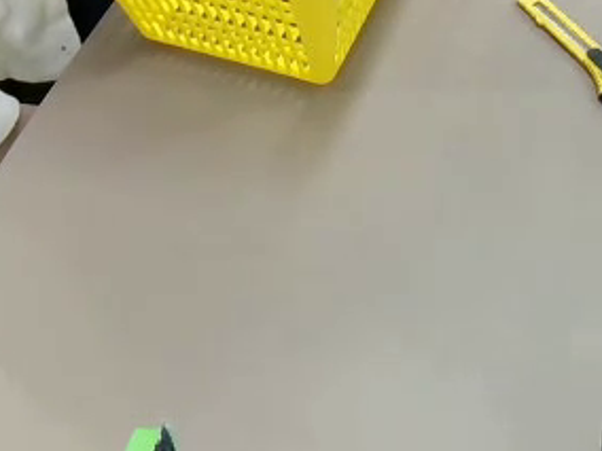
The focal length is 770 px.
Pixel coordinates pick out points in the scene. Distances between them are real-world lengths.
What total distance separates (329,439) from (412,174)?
21.4 centimetres

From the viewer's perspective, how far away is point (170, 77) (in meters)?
0.661

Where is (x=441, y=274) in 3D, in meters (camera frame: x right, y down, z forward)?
(0.102, 0.036, 0.551)

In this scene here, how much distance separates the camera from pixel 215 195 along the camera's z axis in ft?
1.978

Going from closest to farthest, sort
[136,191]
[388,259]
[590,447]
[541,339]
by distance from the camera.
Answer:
[590,447] < [541,339] < [388,259] < [136,191]

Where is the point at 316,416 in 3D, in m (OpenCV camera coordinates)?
(0.010, 0.131, 0.515)

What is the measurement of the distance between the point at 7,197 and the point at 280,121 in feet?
0.797

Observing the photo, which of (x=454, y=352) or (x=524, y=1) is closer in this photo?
(x=454, y=352)

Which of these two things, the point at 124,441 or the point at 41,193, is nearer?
the point at 124,441

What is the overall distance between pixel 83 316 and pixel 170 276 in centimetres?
7.5

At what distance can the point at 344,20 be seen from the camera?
574 mm

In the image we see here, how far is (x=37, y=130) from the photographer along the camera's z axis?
653 millimetres

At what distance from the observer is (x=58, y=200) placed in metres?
0.617

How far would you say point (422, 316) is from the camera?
0.537m

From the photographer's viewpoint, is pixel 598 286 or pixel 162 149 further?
pixel 162 149

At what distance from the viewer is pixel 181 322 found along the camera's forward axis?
1.832ft

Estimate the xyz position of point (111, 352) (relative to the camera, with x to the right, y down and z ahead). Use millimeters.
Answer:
(-141, 94, 553)

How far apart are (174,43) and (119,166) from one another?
0.120 metres

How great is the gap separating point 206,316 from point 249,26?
0.223 m

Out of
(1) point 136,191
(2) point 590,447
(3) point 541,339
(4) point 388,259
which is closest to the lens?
(2) point 590,447

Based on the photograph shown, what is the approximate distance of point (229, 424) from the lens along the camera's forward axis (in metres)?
0.520

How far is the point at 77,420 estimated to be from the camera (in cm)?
53.4

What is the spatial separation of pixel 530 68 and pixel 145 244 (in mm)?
351
